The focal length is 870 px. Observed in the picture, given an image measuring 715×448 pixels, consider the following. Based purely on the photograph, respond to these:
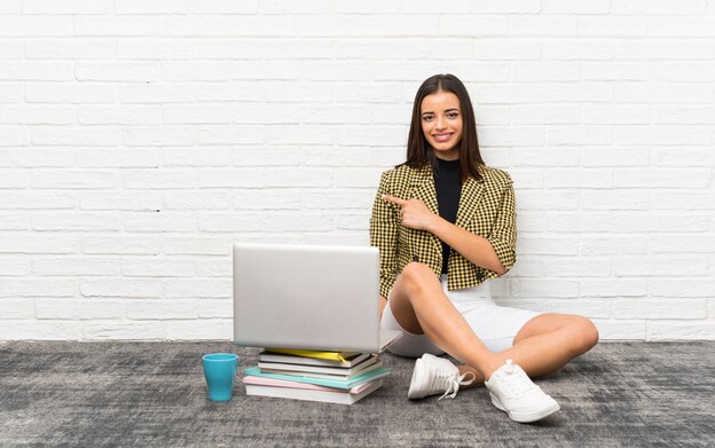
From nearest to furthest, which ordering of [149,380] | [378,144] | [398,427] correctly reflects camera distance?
1. [398,427]
2. [149,380]
3. [378,144]

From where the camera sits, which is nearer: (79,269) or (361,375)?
(361,375)

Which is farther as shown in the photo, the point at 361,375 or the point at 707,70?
the point at 707,70

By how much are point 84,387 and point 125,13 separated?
4.62 ft

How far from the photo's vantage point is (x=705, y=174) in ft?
10.7

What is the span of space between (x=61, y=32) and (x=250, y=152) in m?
0.83

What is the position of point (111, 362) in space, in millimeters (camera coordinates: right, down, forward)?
(-829, 468, 2926)

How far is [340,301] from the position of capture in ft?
7.56

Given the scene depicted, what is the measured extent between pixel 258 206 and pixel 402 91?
2.26 feet

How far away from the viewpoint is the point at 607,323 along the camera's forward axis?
10.8 ft

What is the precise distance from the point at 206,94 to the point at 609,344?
177 cm

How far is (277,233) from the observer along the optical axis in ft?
10.7

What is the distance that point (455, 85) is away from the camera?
118 inches

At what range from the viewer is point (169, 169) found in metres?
3.25

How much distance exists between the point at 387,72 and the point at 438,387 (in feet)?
4.19

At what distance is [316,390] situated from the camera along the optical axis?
2410 mm

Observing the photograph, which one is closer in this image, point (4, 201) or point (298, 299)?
point (298, 299)

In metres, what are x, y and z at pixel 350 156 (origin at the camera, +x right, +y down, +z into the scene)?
(-0.03, -0.25, 3.23)

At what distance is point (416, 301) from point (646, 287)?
1.19 meters

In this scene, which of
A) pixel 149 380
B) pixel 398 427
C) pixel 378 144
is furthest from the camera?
pixel 378 144

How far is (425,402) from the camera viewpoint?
2412mm

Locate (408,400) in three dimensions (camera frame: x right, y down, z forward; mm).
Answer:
(143, 495, 2434)

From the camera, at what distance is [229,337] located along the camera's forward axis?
130 inches
